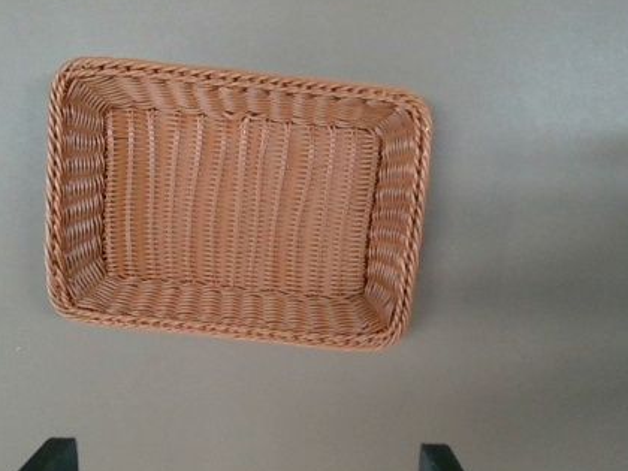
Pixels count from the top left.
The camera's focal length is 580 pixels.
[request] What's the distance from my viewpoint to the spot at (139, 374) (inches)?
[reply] It's roughly 24.1in from the lens.
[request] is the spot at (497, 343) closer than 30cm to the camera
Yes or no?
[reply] No
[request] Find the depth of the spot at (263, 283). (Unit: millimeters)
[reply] Looks like 601mm.
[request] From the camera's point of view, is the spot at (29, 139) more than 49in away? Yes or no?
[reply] No
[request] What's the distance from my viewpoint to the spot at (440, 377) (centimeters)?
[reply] I'd say 62.8cm.
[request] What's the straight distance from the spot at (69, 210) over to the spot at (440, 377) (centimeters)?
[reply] About 41.8cm.
